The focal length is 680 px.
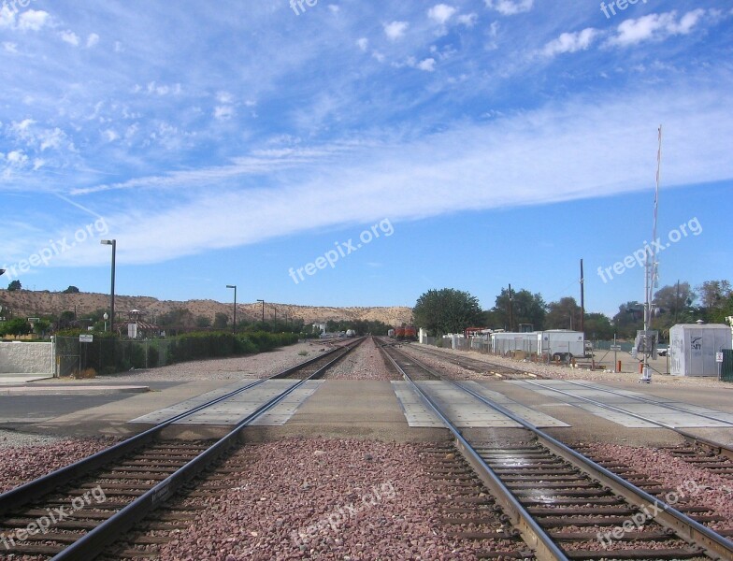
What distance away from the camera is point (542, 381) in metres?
26.2

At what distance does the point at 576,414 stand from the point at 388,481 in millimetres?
7649

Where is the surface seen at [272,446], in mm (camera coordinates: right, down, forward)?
(-1572, 2776, 11422)

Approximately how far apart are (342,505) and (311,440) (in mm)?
4330

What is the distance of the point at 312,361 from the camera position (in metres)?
42.8

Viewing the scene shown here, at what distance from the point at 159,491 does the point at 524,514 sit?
13.3 ft

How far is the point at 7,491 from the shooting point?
823cm

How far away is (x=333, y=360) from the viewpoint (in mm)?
45031

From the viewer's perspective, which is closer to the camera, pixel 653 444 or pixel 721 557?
pixel 721 557

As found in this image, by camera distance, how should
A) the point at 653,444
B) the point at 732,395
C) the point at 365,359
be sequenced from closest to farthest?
1. the point at 653,444
2. the point at 732,395
3. the point at 365,359

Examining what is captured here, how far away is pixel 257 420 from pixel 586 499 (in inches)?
299

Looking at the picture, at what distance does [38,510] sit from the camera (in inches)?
295

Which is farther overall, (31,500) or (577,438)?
(577,438)

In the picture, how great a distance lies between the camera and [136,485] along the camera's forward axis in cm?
866

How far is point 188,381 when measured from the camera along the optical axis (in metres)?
24.6

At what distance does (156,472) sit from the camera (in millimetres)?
9477

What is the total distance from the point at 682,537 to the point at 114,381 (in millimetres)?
23648

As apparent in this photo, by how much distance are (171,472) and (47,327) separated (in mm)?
50128

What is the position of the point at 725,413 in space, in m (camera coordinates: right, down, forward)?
(8.20, 3.04, 15.57)

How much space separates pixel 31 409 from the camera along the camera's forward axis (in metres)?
16.3

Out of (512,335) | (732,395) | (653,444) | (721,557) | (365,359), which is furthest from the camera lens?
(512,335)

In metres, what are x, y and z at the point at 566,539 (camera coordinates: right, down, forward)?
(1.91, 2.48, 6.52)

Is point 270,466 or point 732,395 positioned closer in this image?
point 270,466
